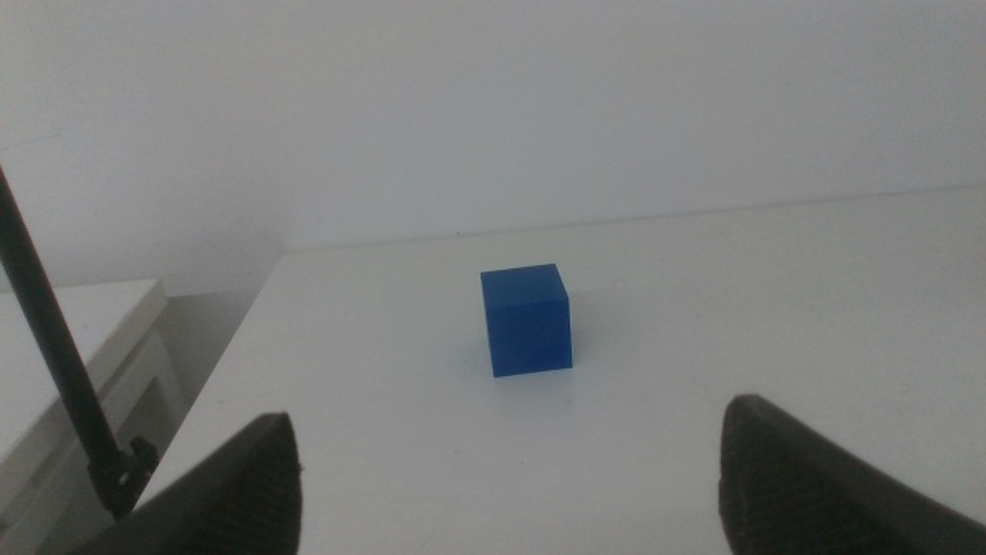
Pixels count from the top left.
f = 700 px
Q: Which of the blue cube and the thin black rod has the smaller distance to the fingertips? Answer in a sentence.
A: The jaws are nearer to one of the blue cube and the thin black rod, namely the blue cube.
